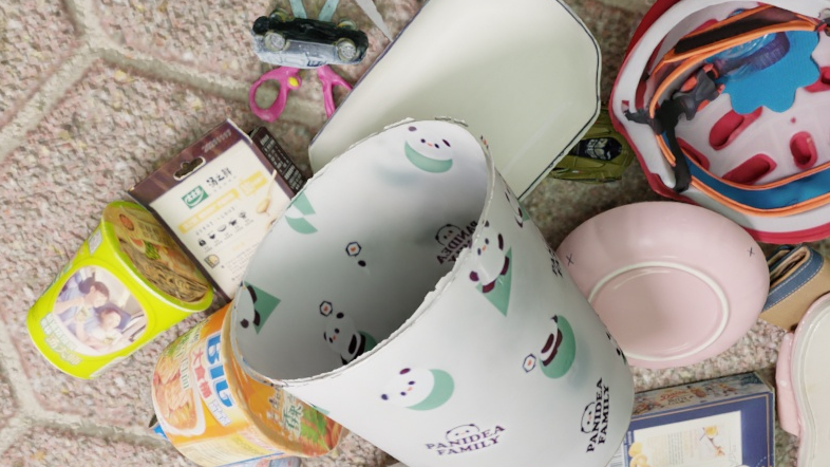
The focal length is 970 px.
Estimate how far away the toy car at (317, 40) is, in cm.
75.6
